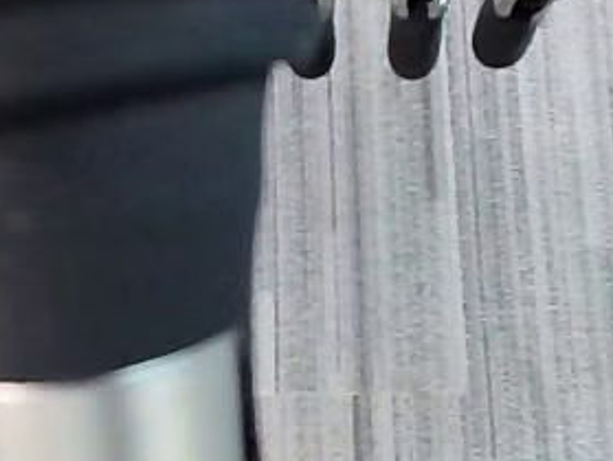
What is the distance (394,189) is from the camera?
625 mm

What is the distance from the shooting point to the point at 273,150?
67.8cm

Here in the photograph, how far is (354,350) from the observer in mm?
614

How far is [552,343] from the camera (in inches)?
21.83

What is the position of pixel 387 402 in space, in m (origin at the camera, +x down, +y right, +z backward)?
(0.155, 0.073, -0.596)

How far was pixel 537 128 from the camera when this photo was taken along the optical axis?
0.586 metres

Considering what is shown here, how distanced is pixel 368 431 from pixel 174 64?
58.9 centimetres

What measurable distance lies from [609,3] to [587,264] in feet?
0.765

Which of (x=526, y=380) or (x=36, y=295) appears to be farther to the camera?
(x=526, y=380)

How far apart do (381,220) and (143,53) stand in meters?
0.585

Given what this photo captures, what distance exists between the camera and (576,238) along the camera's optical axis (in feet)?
1.839

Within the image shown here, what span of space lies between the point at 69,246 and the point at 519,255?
1.858ft

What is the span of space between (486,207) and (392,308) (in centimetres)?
12.5

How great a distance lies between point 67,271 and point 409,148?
0.596 meters

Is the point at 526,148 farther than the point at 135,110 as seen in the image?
Yes

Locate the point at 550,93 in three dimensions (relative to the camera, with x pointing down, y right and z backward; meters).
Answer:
(-0.123, 0.217, -0.587)

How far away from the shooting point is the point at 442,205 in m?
0.605

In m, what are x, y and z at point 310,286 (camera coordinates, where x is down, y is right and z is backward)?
(0.054, 0.004, -0.640)

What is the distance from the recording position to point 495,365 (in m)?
0.568

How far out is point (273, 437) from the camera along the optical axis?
63.0 cm

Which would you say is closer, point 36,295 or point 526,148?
point 36,295
